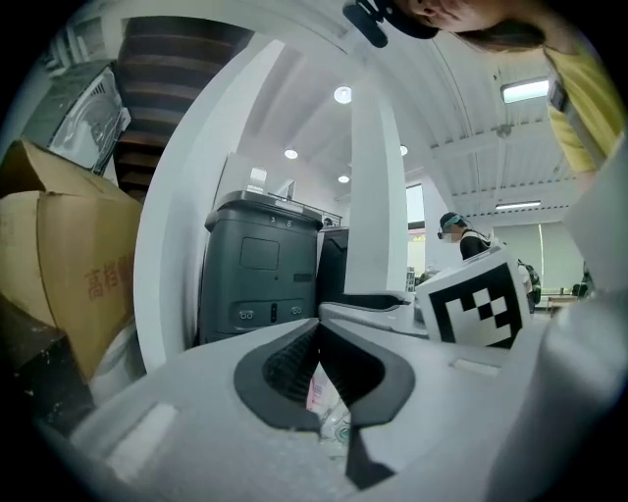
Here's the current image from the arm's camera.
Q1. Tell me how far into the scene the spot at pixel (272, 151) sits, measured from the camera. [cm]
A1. 511.5

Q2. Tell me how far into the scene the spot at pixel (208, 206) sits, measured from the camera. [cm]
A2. 102.9

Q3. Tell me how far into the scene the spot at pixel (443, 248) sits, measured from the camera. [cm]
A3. 407.9

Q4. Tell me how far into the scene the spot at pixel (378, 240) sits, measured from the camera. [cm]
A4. 61.4

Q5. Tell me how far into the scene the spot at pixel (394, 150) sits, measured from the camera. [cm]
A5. 66.9

